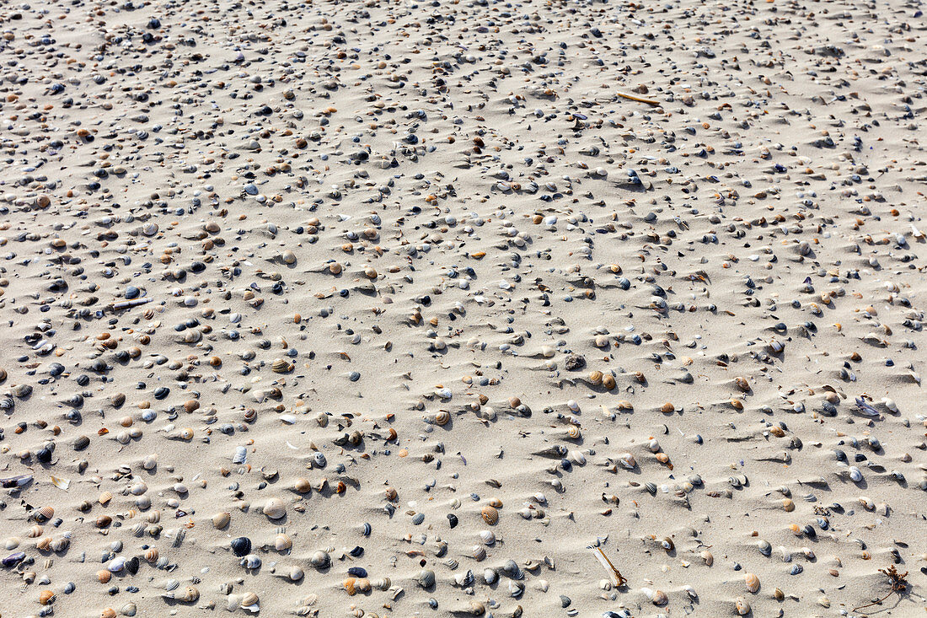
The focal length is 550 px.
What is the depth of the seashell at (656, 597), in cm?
248.4
